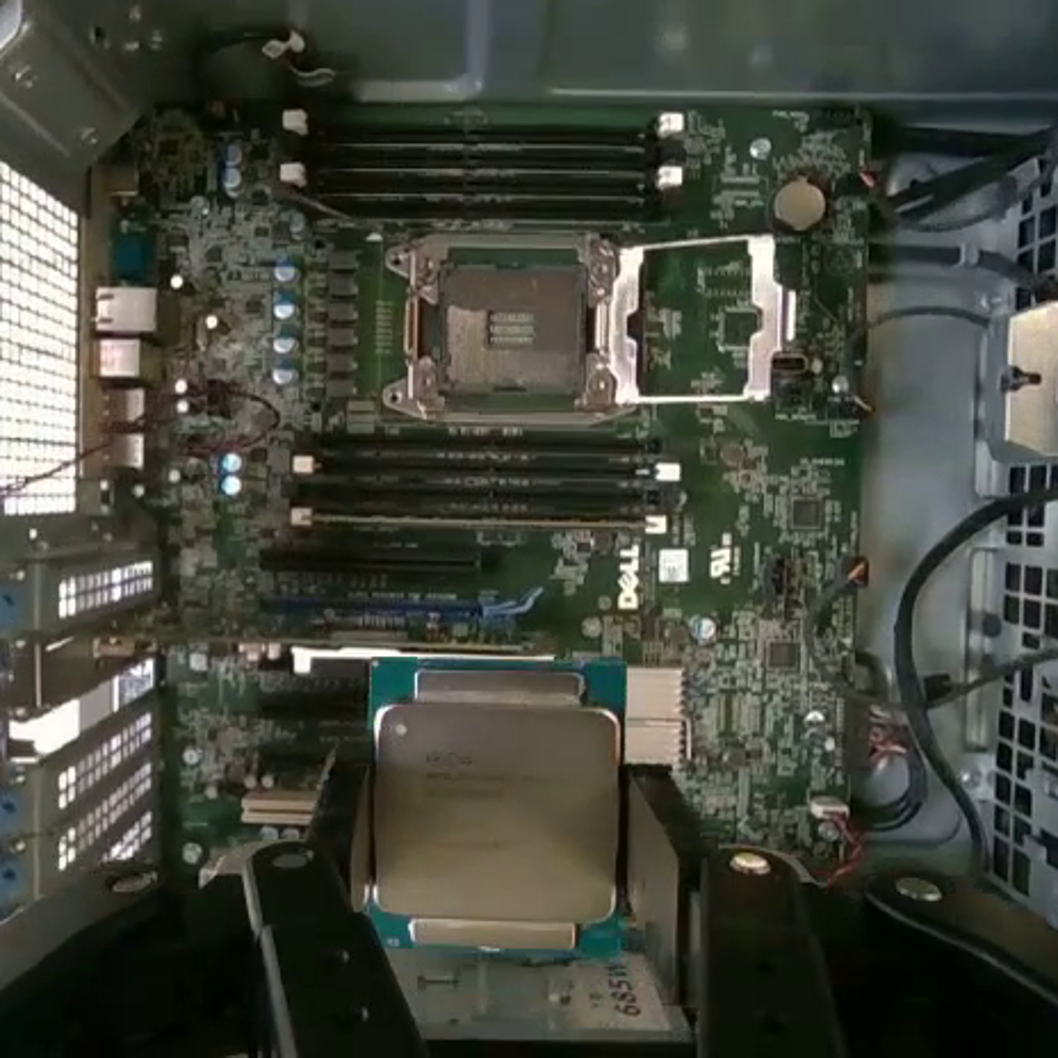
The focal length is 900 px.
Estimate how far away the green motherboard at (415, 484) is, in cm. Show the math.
Real size ≈ 28.6 cm
Edge pixels: (163, 487), (858, 480)
Size in the image = √((858 - 163)² + (487 - 480)²) = 695 px
Distance = focal length × real size / size in the image = 900 × 28.6 / 695 = 37.0 cm
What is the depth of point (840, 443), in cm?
36.6
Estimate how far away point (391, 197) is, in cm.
36.7
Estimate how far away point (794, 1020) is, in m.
0.077
